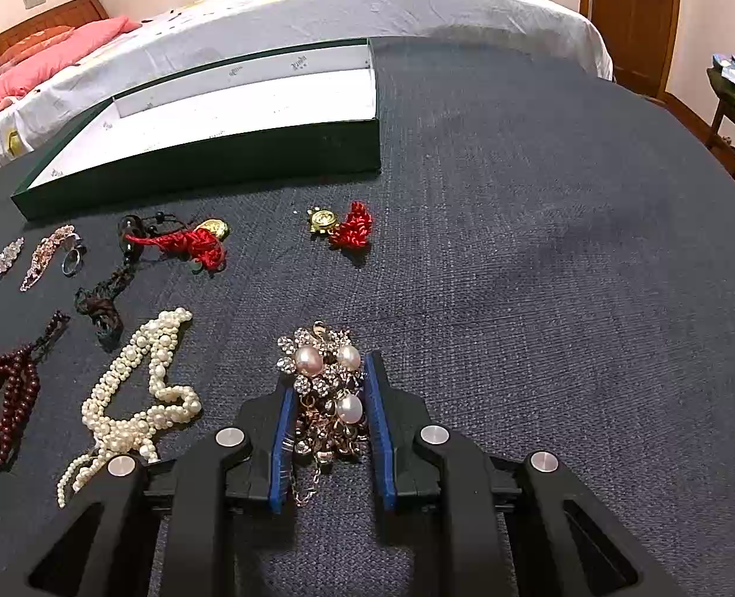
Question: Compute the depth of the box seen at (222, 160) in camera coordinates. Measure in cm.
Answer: Its depth is about 19.4 centimetres.

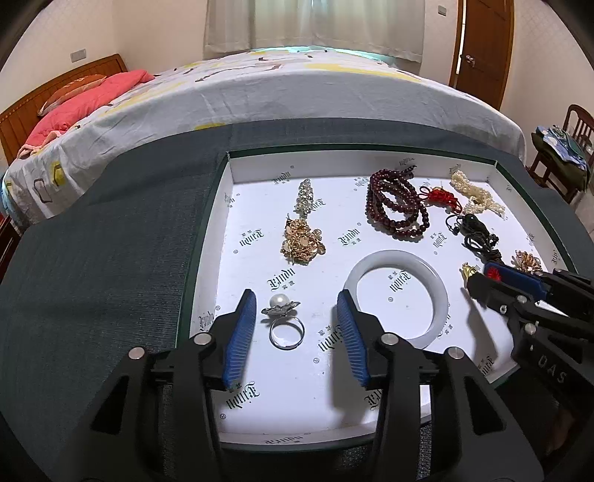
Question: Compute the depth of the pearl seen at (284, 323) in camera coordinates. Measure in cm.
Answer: Its depth is about 12.3 centimetres.

